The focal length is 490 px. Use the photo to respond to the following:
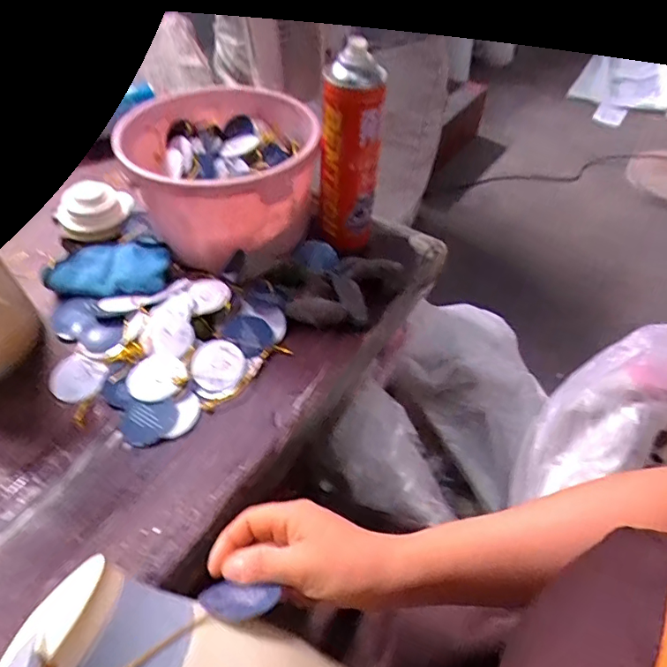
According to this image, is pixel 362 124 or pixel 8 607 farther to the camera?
pixel 362 124

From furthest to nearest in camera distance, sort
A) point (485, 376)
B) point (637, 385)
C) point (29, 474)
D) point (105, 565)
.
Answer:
point (485, 376) → point (637, 385) → point (29, 474) → point (105, 565)

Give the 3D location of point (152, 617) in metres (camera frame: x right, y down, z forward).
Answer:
(-0.107, 0.168, 0.292)

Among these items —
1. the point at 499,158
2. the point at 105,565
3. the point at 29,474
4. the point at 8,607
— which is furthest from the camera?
the point at 499,158

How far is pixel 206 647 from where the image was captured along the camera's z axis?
275 mm

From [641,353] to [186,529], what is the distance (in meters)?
0.522

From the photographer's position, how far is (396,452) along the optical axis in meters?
0.532

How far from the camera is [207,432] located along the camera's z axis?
45.5cm

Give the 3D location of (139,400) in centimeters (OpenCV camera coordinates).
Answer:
(-18.3, 6.4, 46.7)

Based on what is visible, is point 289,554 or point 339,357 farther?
point 339,357

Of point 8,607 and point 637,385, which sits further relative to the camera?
point 637,385

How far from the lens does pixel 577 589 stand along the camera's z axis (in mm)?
261

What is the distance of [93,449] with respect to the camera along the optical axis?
43.5 cm

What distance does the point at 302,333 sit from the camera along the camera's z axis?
530 millimetres

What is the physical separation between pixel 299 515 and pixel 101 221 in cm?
45.3

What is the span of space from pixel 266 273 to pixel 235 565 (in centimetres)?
32.7

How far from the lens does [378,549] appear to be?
0.331 m

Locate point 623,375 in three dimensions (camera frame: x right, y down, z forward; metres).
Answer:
(0.346, 0.050, 0.589)

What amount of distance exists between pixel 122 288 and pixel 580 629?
19.75 inches

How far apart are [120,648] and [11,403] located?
0.290 meters

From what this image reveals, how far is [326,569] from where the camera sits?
12.62 inches

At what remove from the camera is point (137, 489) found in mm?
415

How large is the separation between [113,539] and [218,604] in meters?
0.127
